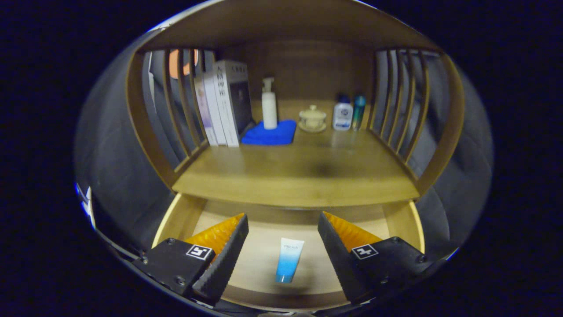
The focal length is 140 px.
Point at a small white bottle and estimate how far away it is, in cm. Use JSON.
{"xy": [342, 115], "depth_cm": 40.0}
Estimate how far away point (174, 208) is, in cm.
20.8
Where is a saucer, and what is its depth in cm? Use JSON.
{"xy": [309, 130], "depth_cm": 40.7}
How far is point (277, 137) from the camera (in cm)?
36.3
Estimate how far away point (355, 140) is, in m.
0.360
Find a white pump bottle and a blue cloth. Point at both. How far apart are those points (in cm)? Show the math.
White pump bottle: pixel (269, 105), depth ≈ 40.8 cm
Blue cloth: pixel (269, 133), depth ≈ 38.0 cm
Offset across the image ≈ 11.0 cm
Depth offset = 40.8 - 38.0 = 2.8 cm
Distance = sqrt(offset across the image^2 + depth offset^2) = sqrt(11.0^2 + 2.8^2) = 11.4 cm
